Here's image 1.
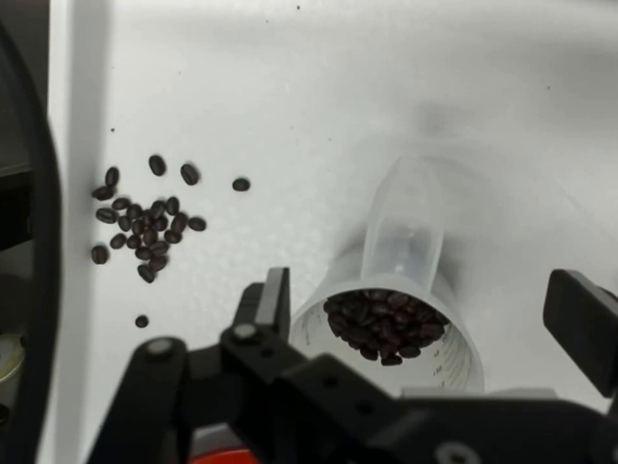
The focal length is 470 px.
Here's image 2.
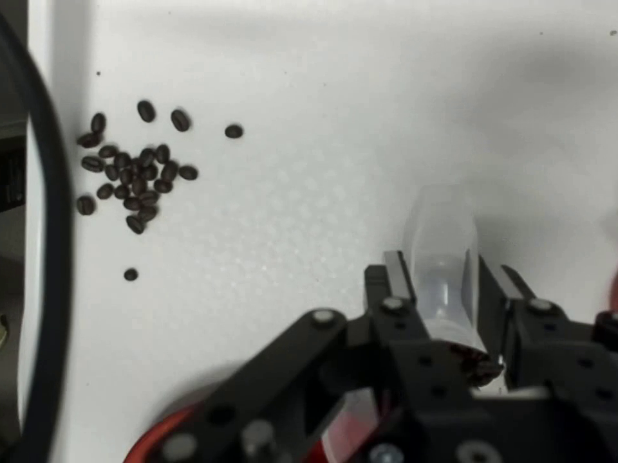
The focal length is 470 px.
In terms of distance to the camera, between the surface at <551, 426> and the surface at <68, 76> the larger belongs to the surface at <68, 76>.
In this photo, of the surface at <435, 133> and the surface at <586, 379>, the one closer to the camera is the surface at <586, 379>.
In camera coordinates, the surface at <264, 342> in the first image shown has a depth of 11 cm.
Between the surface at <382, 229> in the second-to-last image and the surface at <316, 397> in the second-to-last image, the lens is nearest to the surface at <316, 397> in the second-to-last image.
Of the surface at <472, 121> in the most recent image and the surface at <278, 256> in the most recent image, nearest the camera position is the surface at <472, 121> in the most recent image.
